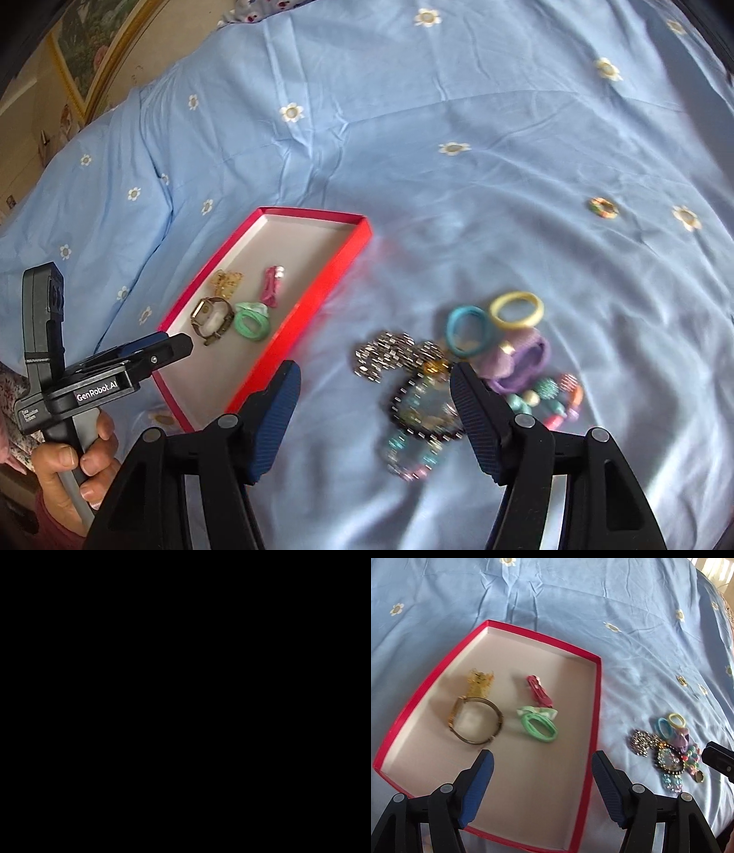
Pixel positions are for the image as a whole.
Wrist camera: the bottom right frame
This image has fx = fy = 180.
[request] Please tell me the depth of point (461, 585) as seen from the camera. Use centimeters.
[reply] 32.9 centimeters
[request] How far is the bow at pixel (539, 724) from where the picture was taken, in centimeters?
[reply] 20.7 centimeters
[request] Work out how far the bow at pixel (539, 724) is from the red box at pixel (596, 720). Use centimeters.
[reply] 6.8 centimeters
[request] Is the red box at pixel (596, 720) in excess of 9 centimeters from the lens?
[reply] yes
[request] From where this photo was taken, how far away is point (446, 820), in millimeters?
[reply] 49 millimeters
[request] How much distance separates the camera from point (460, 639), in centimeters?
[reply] 28.4 centimeters
